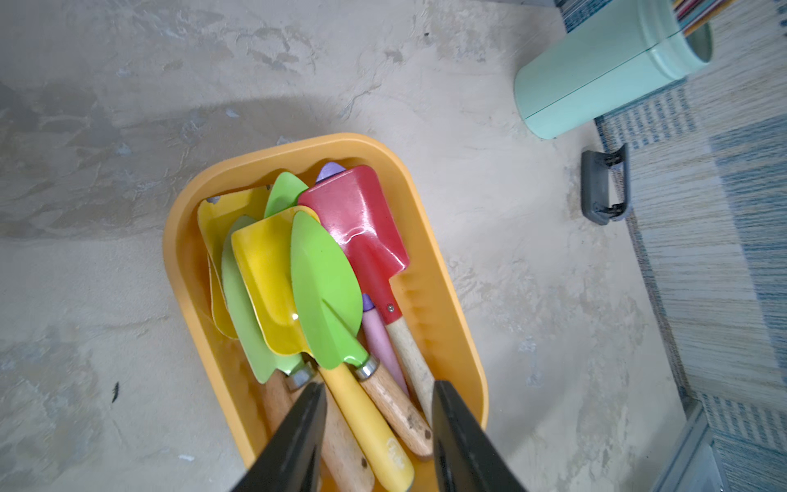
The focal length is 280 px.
Given the gripper's current pointing direction, how far ahead of the fingertips is the mint-green pencil cup seen at x=627, y=52? I need it in centimeters. Leave out the unit.
26.2

Under 30 cm from my fingertips to the red shovel seen at x=345, y=199?
Yes

In order to align with the mint-green pencil cup seen at x=627, y=52, should the arm translate left or right?
right

